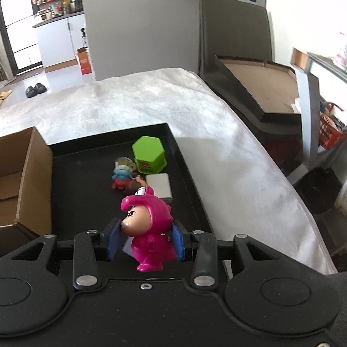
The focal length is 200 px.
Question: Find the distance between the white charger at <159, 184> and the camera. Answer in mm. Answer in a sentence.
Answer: The white charger at <159, 184> sits 309 millimeters from the camera.

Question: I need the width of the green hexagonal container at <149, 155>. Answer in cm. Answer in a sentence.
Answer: The breadth of the green hexagonal container at <149, 155> is about 4.8 centimeters.

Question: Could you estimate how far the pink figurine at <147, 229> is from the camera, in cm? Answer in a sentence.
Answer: The depth of the pink figurine at <147, 229> is 12.1 centimeters.

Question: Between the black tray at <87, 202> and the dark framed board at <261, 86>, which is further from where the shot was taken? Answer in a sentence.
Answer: Of the dark framed board at <261, 86> and the black tray at <87, 202>, the more distant from the viewpoint is the dark framed board.

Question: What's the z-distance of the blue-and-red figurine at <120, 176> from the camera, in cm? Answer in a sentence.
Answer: Relative to the camera, the blue-and-red figurine at <120, 176> sits at a depth of 32.2 centimeters.

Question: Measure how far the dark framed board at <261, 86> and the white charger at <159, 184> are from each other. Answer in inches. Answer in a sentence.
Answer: Going straight from the dark framed board at <261, 86> to the white charger at <159, 184> covers 20.7 inches.

